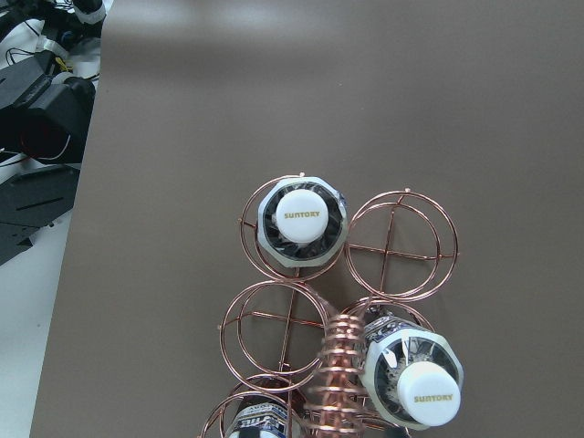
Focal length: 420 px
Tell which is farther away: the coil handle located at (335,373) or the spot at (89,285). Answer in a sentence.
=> The spot at (89,285) sits farther back.
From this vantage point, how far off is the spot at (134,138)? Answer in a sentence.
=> It's about 49.2 cm away.
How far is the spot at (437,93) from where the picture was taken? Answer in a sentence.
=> It's 45.9 cm away.
